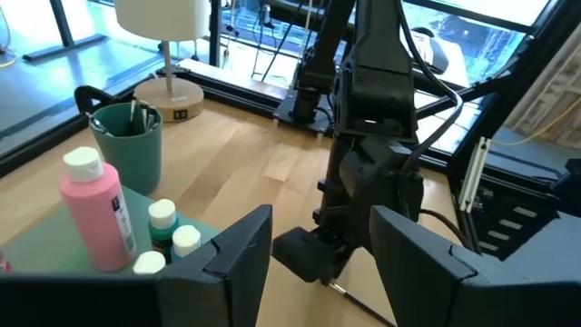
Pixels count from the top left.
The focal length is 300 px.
If this photo were printed on thin paper, held up to a light and viewed from the back, on which side would the white cap @ [83, 163] be: left or right? -> Right.
If the dark teal cup gets towed away from the middle of the image, which side goes last, left or right? -> Right.
